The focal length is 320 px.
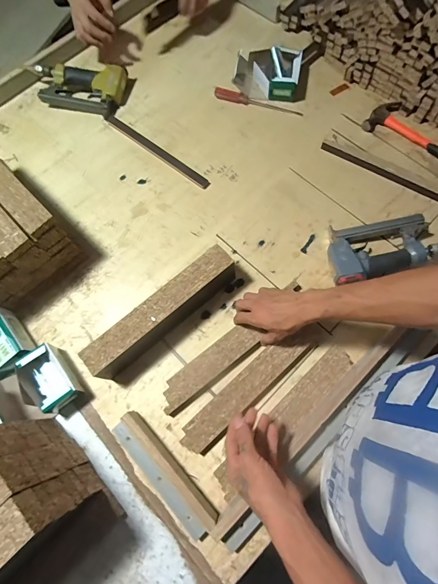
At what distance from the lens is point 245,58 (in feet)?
2.70

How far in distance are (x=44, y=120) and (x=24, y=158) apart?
116 mm

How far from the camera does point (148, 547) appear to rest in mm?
512

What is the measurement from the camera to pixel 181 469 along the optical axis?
21.33 inches

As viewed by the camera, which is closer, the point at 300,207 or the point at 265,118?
the point at 300,207

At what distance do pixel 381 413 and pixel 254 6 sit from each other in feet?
3.55

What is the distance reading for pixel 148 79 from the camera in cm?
82.7

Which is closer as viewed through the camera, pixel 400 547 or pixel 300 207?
pixel 400 547

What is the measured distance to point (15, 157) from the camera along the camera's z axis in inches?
30.44

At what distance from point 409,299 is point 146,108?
0.75 meters

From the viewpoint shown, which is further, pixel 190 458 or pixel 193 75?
pixel 193 75

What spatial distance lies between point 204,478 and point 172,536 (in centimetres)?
9.6

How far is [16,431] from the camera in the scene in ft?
1.51

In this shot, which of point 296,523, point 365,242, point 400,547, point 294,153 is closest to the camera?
point 400,547

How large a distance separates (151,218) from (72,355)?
33.0 centimetres

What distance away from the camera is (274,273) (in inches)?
25.78

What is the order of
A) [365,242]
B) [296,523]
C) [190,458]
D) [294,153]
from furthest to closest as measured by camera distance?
[294,153]
[365,242]
[190,458]
[296,523]

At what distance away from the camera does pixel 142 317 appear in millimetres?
552

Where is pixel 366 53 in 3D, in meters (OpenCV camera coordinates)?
(0.347, -0.562, 0.751)

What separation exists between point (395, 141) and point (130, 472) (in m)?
0.89

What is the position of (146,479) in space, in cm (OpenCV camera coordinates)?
(-12.4, 31.9, 54.2)

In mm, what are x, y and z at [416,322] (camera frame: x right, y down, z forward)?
(249, 38, 401)

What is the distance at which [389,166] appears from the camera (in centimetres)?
71.1
